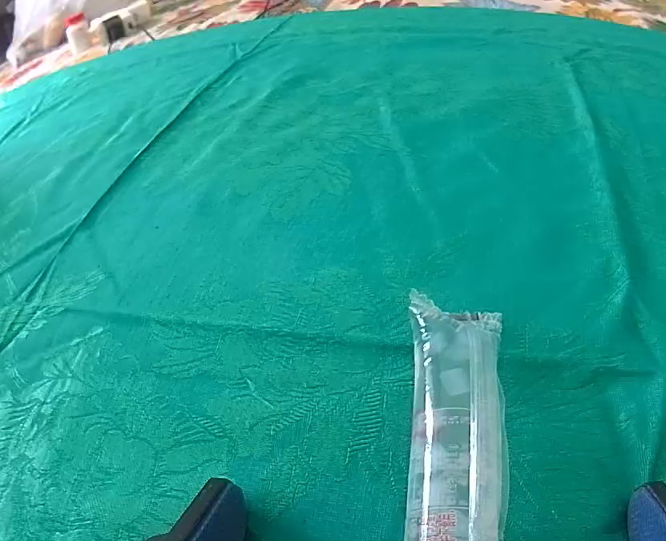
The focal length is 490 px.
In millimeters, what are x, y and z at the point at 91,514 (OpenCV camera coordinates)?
(-73, 65, 118)

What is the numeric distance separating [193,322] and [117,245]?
72mm

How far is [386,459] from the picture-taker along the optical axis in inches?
4.61

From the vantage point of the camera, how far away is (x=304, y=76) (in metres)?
0.31

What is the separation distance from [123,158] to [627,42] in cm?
37.4

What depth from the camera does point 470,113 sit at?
24.0 cm

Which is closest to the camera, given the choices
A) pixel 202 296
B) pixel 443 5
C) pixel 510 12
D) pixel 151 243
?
pixel 202 296

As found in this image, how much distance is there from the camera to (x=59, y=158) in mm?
304

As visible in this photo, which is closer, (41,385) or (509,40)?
(41,385)

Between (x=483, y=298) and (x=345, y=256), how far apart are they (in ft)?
0.17

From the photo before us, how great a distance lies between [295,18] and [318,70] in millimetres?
163

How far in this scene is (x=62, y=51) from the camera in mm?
1010

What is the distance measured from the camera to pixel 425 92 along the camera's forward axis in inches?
10.38

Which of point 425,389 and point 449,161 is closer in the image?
point 425,389

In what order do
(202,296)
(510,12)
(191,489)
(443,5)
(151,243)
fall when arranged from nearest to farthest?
1. (191,489)
2. (202,296)
3. (151,243)
4. (510,12)
5. (443,5)

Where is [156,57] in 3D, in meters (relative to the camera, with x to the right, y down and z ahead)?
(-0.175, -0.206, 0.423)

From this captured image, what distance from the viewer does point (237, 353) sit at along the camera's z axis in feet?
0.49

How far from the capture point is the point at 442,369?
0.12m

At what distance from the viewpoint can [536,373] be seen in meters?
0.13

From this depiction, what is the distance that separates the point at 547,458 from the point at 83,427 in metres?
0.14

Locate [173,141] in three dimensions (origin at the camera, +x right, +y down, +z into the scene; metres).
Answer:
(-0.094, -0.076, 0.272)

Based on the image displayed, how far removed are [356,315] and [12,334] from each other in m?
0.15

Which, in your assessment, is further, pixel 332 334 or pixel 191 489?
pixel 332 334
